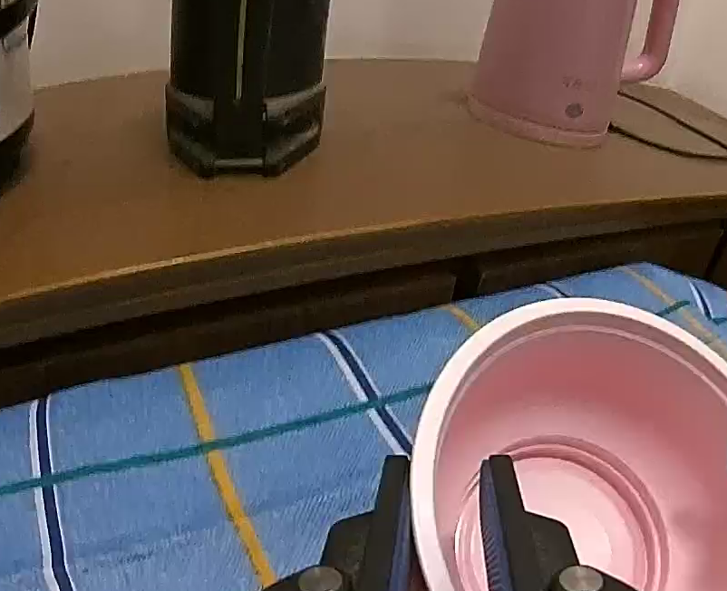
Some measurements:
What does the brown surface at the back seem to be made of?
It seems to be made of wood.
the wooden sideboard located at (346, 195) vs the pink bowl located at (618, 494), which is further away
the wooden sideboard
Does the gap between the lens and the blue checked cloth located at (74, 521) exceed 8 cm? True or false?
true
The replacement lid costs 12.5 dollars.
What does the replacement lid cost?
The replacement lid costs 12.5 dollars.
how far away is the pink kettle located at (573, 23) from the wooden sideboard located at (346, 195)
27.0 cm
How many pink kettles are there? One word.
One
Measure the pink bowl located at (618, 494) to the blue checked cloth located at (74, 521), straight line.
21.0 cm
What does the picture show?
A gripper holds the rim of a pink bowl over a blue checked cloth, with a pink kettle and a black object on a brown wooden surface behind.
